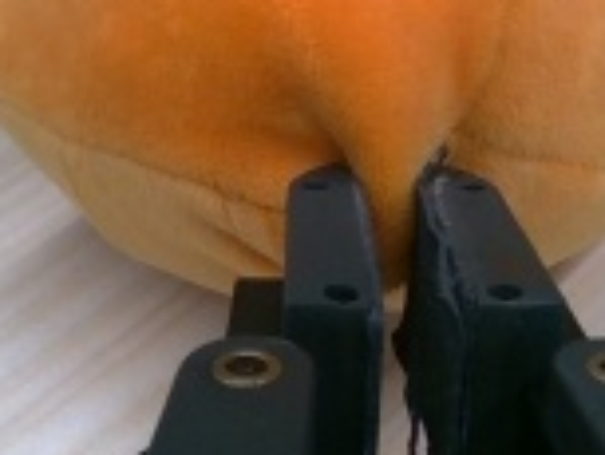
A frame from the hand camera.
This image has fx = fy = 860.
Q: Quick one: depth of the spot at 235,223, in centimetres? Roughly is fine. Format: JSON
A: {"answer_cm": 11}
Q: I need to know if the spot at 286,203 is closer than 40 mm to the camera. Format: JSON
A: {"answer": false}
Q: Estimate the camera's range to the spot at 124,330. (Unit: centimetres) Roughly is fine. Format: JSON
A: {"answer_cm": 17}
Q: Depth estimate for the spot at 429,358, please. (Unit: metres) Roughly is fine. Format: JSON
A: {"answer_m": 0.09}
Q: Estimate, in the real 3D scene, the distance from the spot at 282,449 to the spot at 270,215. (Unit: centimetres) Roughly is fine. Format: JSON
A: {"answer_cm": 5}
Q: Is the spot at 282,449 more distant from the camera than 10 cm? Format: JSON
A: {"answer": false}
